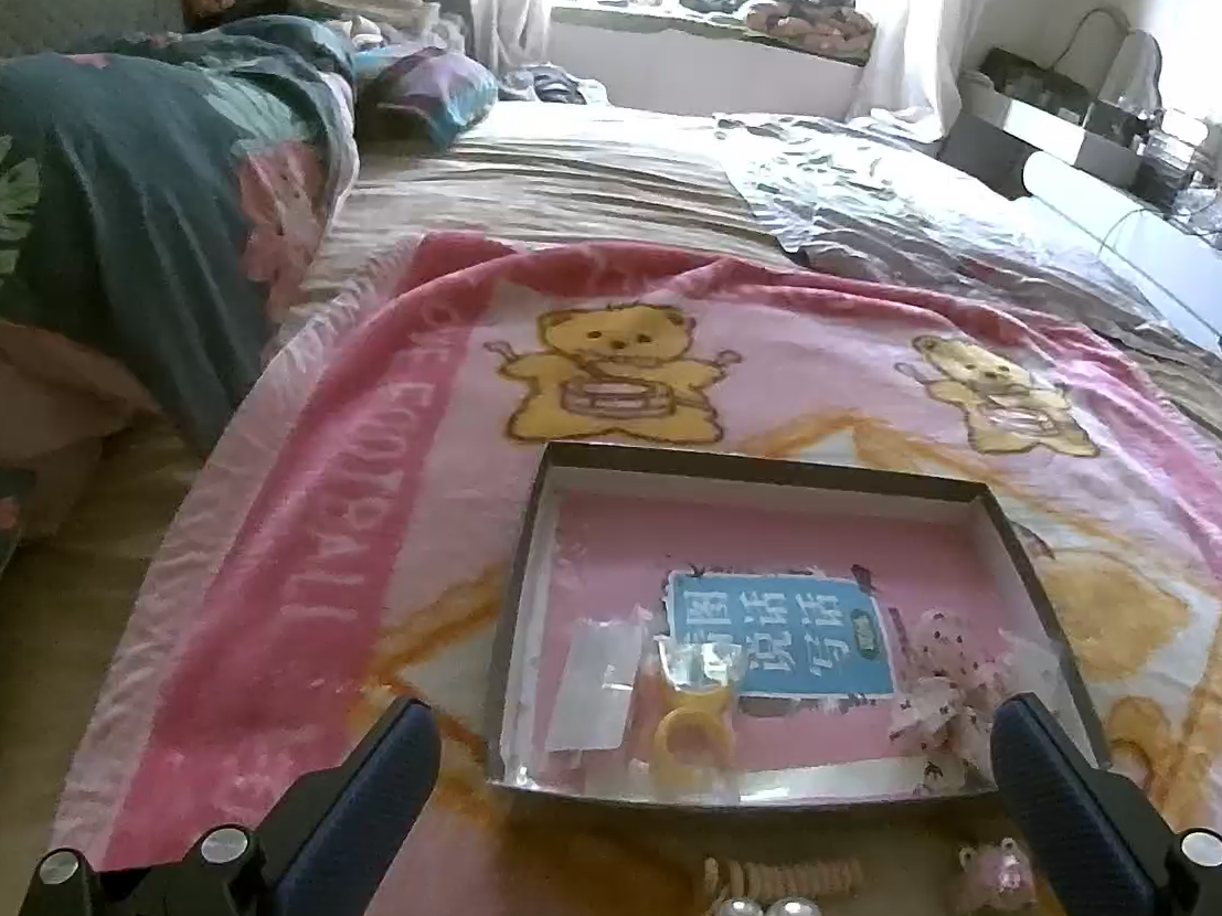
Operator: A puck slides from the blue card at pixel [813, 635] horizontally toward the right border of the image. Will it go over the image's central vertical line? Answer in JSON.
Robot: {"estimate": "no"}
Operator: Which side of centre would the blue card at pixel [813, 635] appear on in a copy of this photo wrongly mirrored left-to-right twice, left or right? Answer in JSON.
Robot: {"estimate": "right"}
